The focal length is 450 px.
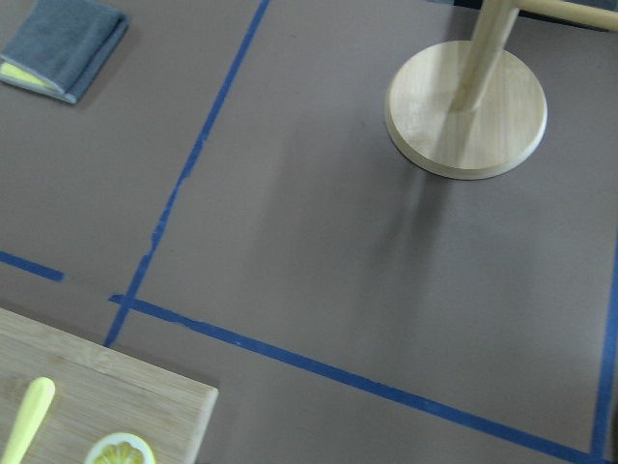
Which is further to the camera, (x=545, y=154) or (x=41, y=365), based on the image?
(x=545, y=154)

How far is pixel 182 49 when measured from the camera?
0.503 m

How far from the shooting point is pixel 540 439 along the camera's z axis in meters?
0.340

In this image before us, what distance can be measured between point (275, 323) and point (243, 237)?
0.284ft

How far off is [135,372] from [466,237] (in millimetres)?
308

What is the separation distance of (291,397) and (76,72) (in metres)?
0.414

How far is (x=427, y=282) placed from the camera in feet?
1.272

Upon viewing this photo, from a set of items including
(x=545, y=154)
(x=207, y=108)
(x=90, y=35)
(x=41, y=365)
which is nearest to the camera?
(x=41, y=365)

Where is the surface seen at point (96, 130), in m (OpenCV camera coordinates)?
(-0.230, -0.108, 0.479)

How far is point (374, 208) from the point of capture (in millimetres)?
416

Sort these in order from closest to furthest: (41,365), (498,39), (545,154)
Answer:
(498,39)
(41,365)
(545,154)

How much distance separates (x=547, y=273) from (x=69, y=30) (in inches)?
22.26

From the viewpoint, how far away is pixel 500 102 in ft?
1.398

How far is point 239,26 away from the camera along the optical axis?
0.505 m

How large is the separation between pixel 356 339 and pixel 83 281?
0.262 meters

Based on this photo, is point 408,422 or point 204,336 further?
point 204,336

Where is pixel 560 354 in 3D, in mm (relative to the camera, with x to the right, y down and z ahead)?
(201, 99, 358)

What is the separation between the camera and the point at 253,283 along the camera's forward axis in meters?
0.404

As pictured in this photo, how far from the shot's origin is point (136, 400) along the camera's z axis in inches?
14.39

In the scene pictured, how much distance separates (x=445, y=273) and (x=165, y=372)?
253mm

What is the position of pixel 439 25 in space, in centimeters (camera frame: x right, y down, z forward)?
(13.8, -21.9, 47.6)

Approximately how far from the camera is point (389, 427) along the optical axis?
0.354m
